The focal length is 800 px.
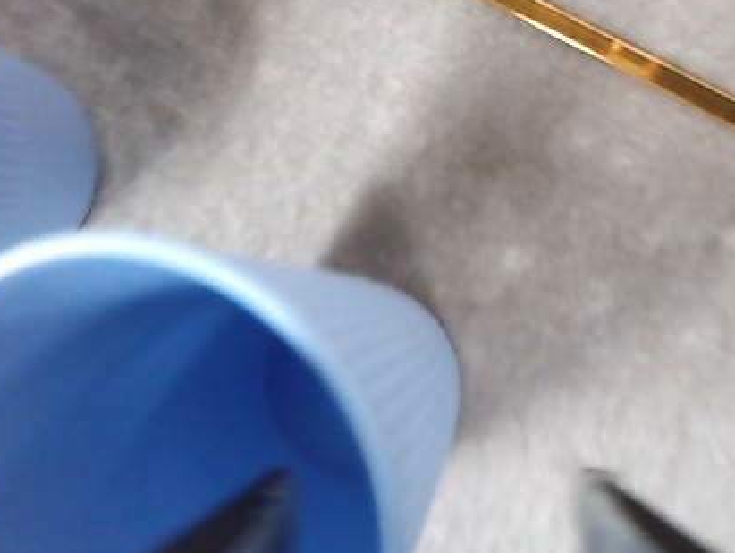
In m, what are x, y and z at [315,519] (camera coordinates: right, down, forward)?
(-0.013, 0.063, 0.206)

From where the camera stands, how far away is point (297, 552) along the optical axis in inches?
7.37

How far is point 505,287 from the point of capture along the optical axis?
0.205 metres

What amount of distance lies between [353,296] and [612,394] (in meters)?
0.087

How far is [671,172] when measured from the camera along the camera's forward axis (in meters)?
0.191

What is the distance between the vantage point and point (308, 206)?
0.724 ft

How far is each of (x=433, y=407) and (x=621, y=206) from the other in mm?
77

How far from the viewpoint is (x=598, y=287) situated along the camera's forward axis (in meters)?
0.198

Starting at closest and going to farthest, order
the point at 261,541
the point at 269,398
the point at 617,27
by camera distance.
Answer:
the point at 261,541 → the point at 617,27 → the point at 269,398

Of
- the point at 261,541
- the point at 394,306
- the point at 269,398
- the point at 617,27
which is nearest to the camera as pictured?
the point at 261,541

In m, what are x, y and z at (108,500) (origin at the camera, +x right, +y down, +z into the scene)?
(-0.050, 0.044, 0.160)

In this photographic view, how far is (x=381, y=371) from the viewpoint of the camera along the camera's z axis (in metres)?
0.116

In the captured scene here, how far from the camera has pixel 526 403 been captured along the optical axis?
20.5 centimetres

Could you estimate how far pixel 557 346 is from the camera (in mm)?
202

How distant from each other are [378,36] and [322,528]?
124mm

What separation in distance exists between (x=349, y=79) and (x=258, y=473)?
0.106 metres

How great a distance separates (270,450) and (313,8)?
0.115 meters

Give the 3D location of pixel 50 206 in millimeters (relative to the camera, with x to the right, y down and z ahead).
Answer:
(-81, -17, 219)

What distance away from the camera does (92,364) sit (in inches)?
6.36

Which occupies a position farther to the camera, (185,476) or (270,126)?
(270,126)

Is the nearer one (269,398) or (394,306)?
(394,306)

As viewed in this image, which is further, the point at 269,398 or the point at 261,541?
the point at 269,398

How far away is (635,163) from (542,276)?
0.035m
